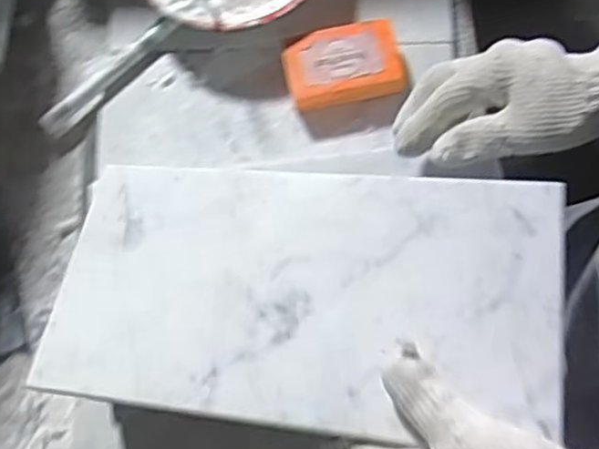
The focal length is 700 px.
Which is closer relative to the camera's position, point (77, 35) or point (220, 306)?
point (220, 306)

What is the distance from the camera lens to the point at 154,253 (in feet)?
1.49

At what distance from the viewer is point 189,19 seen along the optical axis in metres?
0.56

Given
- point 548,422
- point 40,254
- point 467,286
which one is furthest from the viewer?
point 40,254

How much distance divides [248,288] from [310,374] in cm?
6.6

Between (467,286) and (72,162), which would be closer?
(467,286)

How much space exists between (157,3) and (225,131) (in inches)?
4.71

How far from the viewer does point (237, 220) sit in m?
0.45

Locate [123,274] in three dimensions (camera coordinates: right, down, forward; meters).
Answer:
(-0.109, 0.030, 0.452)

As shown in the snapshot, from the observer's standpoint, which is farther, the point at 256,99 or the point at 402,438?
the point at 256,99

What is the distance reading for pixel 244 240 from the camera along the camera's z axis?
0.44 m

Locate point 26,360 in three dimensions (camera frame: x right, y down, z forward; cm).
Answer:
(-20.7, 10.1, 56.2)

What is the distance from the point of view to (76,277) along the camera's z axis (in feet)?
1.51

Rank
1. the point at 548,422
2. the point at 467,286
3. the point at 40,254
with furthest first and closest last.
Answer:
the point at 40,254
the point at 467,286
the point at 548,422

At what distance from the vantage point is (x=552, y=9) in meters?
1.48

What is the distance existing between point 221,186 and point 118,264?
3.18 inches

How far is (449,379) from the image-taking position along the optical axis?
0.37m

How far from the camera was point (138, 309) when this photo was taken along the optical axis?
44.0 centimetres

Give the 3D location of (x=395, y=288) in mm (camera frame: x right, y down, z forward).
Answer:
(55, 35, 405)

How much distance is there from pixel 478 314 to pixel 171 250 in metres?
0.19

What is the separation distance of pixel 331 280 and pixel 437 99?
0.13m

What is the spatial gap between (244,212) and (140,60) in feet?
0.74

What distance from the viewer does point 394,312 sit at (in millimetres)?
399
